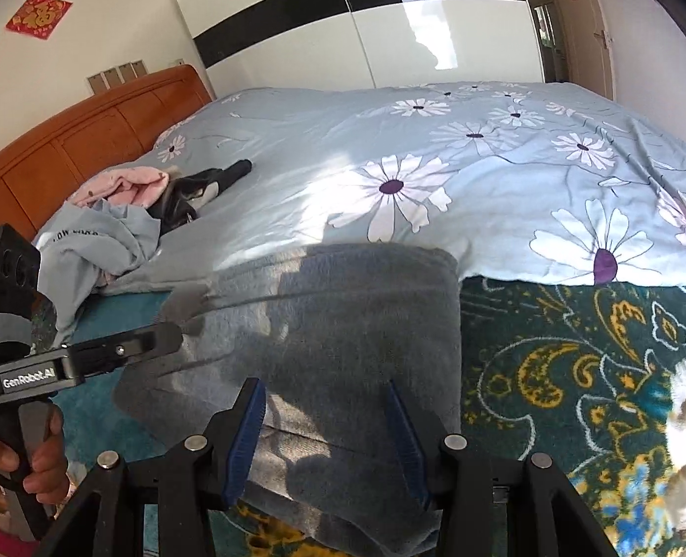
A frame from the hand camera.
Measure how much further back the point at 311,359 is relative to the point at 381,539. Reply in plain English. Compared with the point at 381,539, the point at 311,359 is farther from the lens by 2.4 inches.
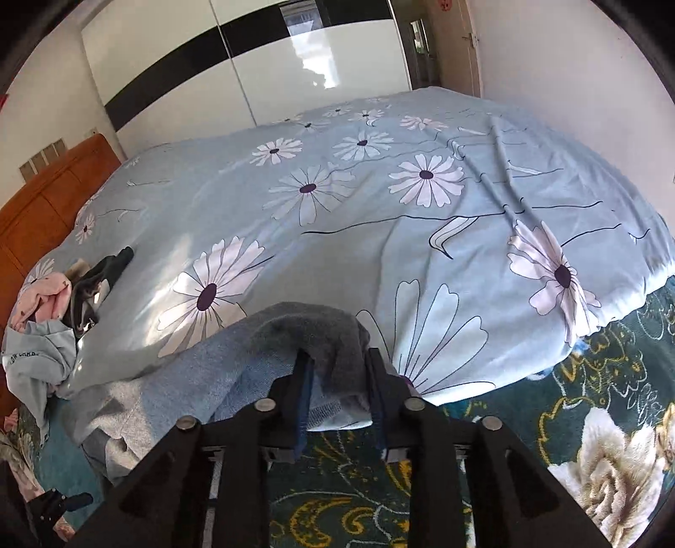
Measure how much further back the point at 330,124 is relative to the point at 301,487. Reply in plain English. Compared with the point at 301,487, the point at 330,124 is farther from the lens by 24.3 inches.
